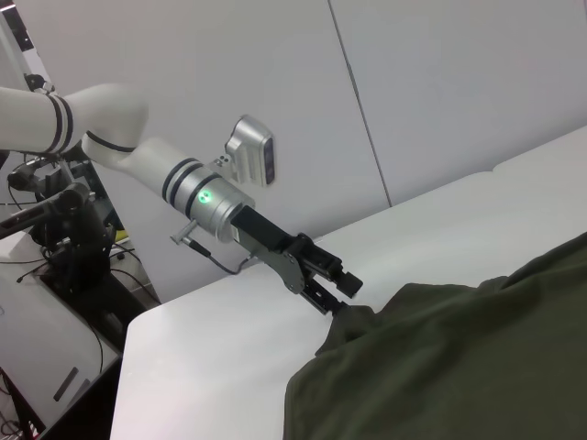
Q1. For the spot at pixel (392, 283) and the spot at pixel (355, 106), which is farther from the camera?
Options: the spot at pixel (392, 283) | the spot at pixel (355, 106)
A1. the spot at pixel (355, 106)

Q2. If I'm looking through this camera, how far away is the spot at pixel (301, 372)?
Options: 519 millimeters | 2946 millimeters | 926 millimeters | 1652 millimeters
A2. 519 millimeters

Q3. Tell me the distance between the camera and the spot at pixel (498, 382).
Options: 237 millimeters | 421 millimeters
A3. 421 millimeters

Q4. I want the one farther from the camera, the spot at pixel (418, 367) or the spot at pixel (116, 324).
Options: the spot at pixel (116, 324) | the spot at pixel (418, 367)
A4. the spot at pixel (116, 324)

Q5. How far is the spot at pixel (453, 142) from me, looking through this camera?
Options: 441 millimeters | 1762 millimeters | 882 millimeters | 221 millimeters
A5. 882 millimeters

